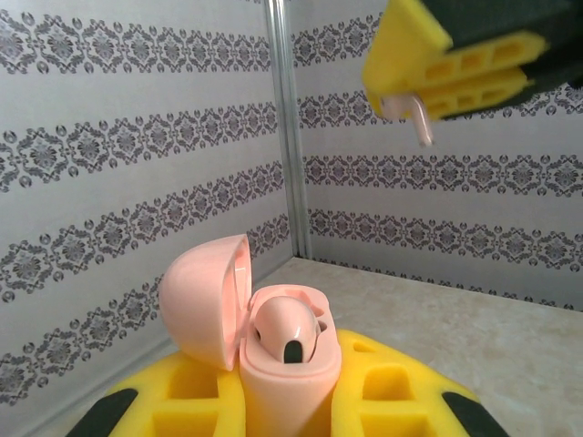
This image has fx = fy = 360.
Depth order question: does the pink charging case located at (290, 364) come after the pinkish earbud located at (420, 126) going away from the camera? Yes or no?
No.
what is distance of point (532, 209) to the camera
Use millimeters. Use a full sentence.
The distance from the camera to point (532, 209) is 619 millimeters.
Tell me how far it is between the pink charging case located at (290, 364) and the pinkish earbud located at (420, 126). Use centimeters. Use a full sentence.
The pinkish earbud located at (420, 126) lies at a distance from the pink charging case located at (290, 364) of about 12.2 centimeters.
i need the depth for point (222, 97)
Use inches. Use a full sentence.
In camera coordinates, point (222, 97) has a depth of 27.5 inches.
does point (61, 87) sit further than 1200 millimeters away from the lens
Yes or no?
No.
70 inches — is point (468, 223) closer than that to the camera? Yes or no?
Yes.
